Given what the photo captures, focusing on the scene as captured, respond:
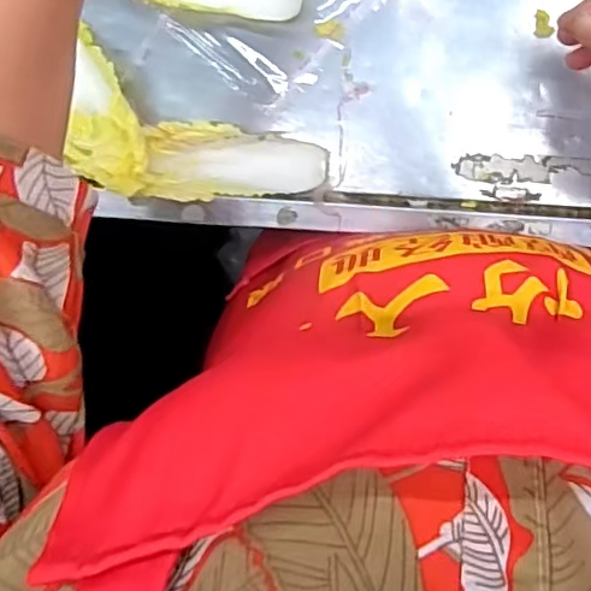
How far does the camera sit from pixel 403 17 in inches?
16.86

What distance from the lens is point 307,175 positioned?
443mm

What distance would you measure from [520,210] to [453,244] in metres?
0.129

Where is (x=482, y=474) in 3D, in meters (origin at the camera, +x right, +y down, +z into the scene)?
(0.056, 0.050, 0.198)

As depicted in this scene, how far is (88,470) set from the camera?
246 mm

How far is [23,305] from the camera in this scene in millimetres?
302

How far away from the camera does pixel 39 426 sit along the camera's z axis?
1.023ft

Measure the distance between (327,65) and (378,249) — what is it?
0.537ft

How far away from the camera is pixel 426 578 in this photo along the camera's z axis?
0.590 ft

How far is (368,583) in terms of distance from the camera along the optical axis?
0.614 feet

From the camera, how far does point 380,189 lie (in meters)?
0.455

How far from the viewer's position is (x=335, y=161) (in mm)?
457

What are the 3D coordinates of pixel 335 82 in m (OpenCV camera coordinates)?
(0.029, -0.148, 0.447)

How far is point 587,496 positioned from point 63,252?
0.231 meters

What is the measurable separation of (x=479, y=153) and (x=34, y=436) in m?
0.298

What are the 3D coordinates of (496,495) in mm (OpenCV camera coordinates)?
(58, 55, 194)
